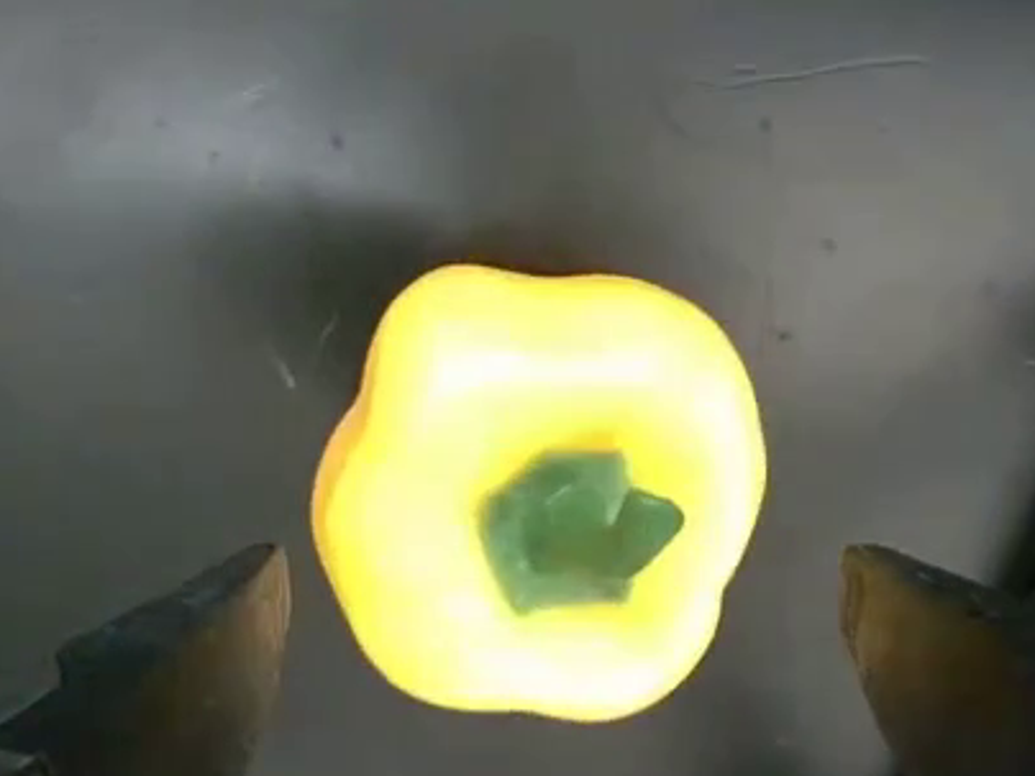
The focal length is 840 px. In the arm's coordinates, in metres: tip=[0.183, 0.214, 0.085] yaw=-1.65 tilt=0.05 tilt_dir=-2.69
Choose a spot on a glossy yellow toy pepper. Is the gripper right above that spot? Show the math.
Glossy yellow toy pepper: pixel (541, 493)
Spot straight below the gripper: (574, 524)
Offset right in the image ≈ -0.004 m
Offset up in the image ≈ 0.004 m
Image right, in the arm's axes = (cos(yaw), sin(yaw)) = (cos(-1.65), sin(-1.65)) = (-0.079, -0.997)
Image up, in the arm's axes = (-sin(yaw), cos(yaw)) = (0.997, -0.079)
Move = offset right * image right + offset up * image up = -0.004 * (-0.079, -0.997) + 0.004 * (0.997, -0.079) = (0.004, 0.004) m
Goal = tip + move = (0.183, 0.214) + (0.004, 0.004) = (0.187, 0.218) m
Length of the move = sqrt(0.004^2 + 0.004^2) = 0.006 m
Lined up (within 0.02 m)? 0.006 < 0.02, so yes
